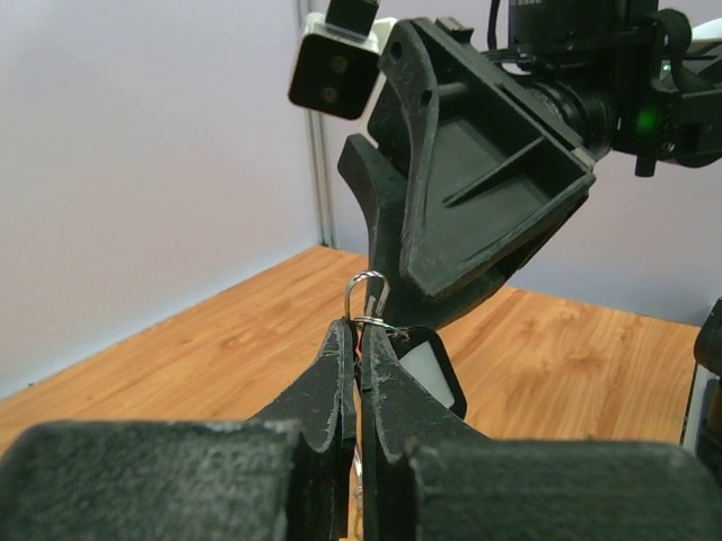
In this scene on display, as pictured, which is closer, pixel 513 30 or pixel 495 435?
pixel 513 30

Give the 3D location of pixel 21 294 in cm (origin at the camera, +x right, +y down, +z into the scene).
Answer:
(-44.9, 3.2, 63.9)

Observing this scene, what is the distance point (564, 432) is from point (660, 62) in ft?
1.26

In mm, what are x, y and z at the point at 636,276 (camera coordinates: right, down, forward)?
(432, 10, 757)

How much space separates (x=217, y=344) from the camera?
70.9 centimetres

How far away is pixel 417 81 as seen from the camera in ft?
0.61

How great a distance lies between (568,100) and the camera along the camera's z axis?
0.769ft

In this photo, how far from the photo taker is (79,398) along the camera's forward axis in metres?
0.61

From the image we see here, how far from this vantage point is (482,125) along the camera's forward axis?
0.19 metres

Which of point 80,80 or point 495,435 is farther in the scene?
point 80,80

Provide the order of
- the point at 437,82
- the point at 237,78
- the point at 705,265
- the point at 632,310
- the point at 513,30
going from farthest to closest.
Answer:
the point at 237,78 > the point at 632,310 > the point at 705,265 > the point at 513,30 > the point at 437,82

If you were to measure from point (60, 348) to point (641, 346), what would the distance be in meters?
0.80

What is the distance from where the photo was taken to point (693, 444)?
476 mm

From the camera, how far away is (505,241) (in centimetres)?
15.6

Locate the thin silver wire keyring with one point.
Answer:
[368, 295]

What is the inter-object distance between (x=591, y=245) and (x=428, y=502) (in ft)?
2.72

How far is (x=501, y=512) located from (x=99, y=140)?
0.78 meters

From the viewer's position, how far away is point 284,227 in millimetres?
1004
